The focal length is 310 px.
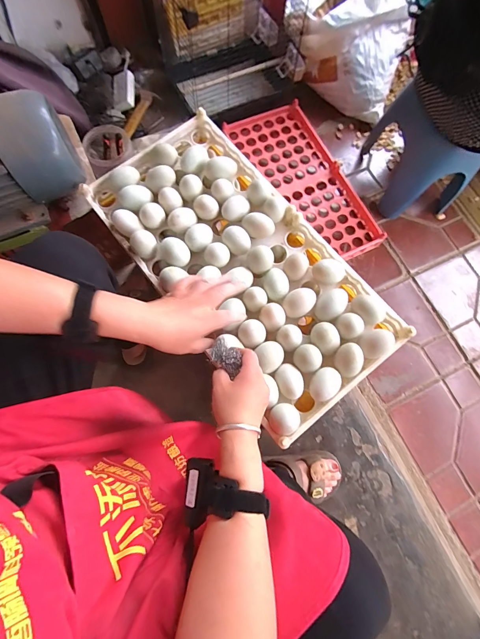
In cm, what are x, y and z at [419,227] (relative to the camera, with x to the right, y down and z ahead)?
(62.7, -32.1, 107.1)

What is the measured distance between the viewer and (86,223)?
799mm

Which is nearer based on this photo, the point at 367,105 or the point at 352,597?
the point at 352,597

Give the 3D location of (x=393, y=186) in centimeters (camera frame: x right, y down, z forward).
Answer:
(51.9, -45.1, 103.8)

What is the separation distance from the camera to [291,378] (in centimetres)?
48.9

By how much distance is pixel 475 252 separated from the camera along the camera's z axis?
1.04m

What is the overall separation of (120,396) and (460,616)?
90.3cm

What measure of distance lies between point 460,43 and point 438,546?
1.12m

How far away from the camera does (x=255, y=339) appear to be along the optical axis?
1.640 ft

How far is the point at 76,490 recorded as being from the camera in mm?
331

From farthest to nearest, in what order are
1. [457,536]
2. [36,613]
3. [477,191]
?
[477,191] > [457,536] > [36,613]

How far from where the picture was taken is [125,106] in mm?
1043

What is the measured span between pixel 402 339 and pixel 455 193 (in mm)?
797

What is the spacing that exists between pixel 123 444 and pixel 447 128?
3.299 ft

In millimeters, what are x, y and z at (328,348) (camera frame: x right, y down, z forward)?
(144, 48, 501)

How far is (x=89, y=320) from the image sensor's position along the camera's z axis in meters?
0.33

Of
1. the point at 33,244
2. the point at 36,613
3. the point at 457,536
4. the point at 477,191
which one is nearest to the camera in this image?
the point at 36,613

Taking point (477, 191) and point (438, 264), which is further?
point (477, 191)

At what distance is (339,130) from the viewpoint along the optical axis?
1158 mm

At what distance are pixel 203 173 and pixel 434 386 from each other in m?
0.86

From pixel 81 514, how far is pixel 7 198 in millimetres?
544

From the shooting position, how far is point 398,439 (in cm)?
86.2

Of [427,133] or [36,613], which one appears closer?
[36,613]
